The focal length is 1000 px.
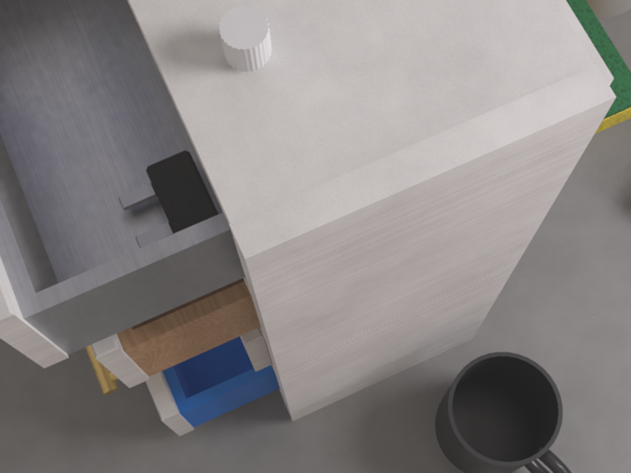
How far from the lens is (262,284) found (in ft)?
1.34

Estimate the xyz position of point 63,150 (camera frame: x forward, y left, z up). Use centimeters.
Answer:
(49.3, 12.5, 4.3)

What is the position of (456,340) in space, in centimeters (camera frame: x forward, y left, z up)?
(76.7, -10.8, -8.0)

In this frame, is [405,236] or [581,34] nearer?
[581,34]

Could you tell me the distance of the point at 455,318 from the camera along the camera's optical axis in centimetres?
67.7

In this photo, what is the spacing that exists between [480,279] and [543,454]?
0.16 metres

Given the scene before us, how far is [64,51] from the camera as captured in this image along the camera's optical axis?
51.1cm

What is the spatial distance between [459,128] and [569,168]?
92mm

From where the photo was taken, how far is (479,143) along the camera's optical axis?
38.1cm

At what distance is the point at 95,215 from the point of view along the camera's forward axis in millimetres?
482

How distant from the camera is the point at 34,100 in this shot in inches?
19.78

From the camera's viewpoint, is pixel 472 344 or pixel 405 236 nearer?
pixel 405 236

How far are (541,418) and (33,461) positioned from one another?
0.39 m

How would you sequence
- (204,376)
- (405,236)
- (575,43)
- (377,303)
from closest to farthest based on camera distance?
(575,43), (405,236), (377,303), (204,376)

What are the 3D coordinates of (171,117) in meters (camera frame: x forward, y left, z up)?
(0.498, 0.072, 0.059)

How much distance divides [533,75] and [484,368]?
0.38 m

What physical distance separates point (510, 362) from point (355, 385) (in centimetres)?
11.8

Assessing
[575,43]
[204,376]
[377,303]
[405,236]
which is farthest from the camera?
[204,376]

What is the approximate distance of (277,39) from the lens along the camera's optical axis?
0.40 meters

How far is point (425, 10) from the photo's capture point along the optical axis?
401mm

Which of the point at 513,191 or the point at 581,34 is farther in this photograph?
the point at 513,191

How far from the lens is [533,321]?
79.6 centimetres

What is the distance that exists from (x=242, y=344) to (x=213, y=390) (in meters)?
0.08
